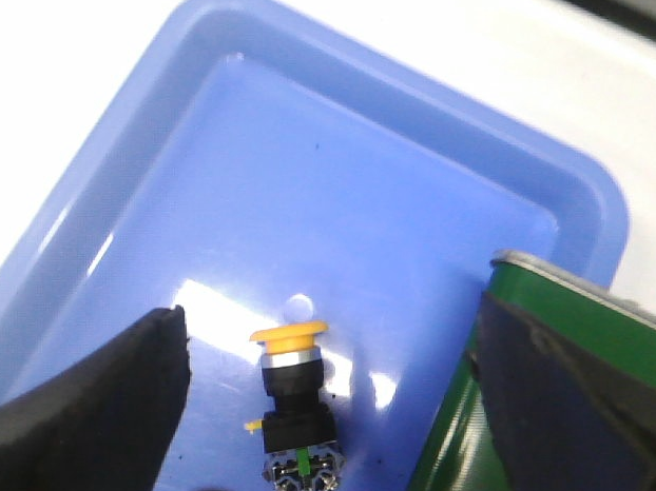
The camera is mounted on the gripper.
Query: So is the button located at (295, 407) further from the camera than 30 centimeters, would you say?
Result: No.
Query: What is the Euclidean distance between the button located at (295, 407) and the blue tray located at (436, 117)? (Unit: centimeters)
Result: Around 16.0 centimeters.
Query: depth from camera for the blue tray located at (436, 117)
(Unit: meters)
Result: Around 0.270 meters.
